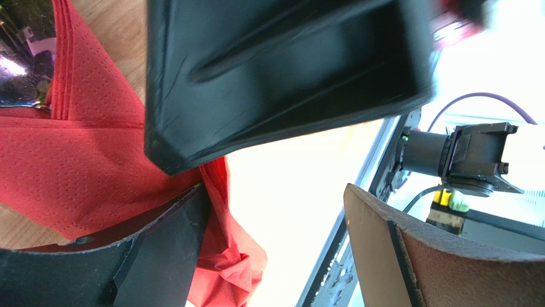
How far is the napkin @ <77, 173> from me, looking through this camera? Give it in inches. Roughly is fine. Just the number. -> 4
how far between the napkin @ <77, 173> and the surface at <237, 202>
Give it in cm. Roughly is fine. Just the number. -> 10
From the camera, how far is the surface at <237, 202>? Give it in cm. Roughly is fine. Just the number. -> 18
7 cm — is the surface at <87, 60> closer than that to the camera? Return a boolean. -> False
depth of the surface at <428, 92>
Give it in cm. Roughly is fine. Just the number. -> 6
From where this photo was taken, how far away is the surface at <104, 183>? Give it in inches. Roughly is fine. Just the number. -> 4
